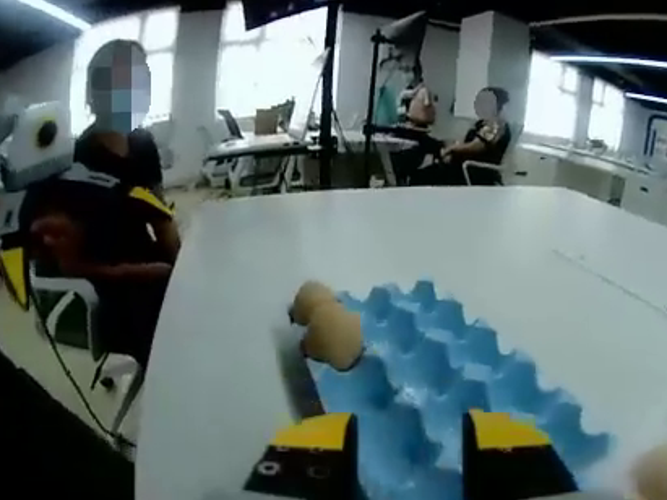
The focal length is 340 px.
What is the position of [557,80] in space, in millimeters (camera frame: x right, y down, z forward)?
(3877, -3195, 4654)

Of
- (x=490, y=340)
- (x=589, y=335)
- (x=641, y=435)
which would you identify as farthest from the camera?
(x=589, y=335)

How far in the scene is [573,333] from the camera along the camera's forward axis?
28.5cm

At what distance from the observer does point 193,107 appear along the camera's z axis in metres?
3.999

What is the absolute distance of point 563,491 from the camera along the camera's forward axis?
1.98 inches

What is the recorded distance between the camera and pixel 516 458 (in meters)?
0.069

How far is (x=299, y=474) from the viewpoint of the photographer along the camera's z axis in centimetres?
6.5

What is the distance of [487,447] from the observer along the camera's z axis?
77mm

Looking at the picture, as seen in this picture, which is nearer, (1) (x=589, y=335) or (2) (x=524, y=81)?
(1) (x=589, y=335)

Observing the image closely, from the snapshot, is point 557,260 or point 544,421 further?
point 557,260

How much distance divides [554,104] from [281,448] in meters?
6.705

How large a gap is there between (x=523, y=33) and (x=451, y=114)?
1665mm

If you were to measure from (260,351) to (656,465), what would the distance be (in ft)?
0.995

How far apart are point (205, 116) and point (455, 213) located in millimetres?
4287

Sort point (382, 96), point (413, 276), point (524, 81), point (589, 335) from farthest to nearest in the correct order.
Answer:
point (524, 81) → point (382, 96) → point (413, 276) → point (589, 335)

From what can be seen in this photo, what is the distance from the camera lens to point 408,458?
0.521 feet

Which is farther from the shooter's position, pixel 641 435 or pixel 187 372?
pixel 187 372

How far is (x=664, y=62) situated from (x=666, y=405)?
5.596m

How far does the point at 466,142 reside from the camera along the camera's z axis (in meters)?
2.206

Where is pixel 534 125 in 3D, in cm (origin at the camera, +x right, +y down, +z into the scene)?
(335.9, -221.0, 485.3)

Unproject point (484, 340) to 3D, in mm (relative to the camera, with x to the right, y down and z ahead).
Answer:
(115, 71, 239)

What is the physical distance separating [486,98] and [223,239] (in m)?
2.341

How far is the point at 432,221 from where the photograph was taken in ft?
2.050
